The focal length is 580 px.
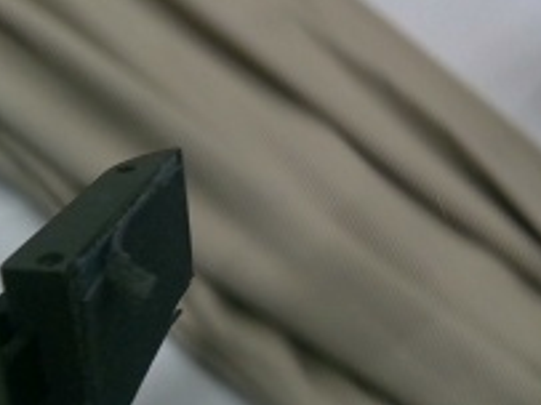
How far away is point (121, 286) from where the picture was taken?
7.8 centimetres

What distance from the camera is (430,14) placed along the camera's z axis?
0.870ft

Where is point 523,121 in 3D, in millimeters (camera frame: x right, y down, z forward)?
(108, -34, 233)

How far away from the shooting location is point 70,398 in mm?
73

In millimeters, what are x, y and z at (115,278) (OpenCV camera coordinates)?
(-19, 10, 77)

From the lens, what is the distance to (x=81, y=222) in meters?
0.077

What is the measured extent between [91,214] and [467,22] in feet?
0.805

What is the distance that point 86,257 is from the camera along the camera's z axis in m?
0.071

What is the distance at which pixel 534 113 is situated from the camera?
9.46 inches

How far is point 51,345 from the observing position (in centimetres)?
7.1

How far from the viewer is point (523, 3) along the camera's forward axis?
307 mm

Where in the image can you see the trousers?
(347, 254)

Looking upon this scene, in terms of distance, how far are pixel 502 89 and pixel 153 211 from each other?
205mm
